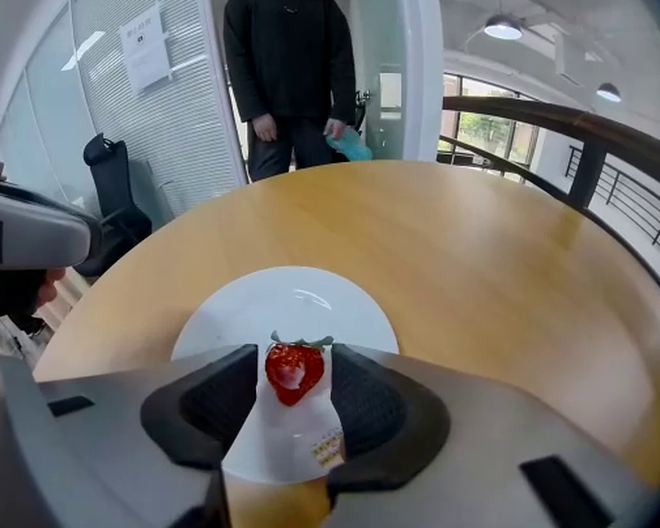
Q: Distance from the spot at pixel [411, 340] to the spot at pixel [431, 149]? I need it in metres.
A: around 1.064 m
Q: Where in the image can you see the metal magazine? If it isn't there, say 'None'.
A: None
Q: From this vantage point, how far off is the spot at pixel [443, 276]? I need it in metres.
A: around 0.179 m
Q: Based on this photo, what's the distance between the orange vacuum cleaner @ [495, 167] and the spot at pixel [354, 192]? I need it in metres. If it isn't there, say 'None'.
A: None
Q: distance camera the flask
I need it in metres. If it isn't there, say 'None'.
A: None
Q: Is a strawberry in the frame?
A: yes
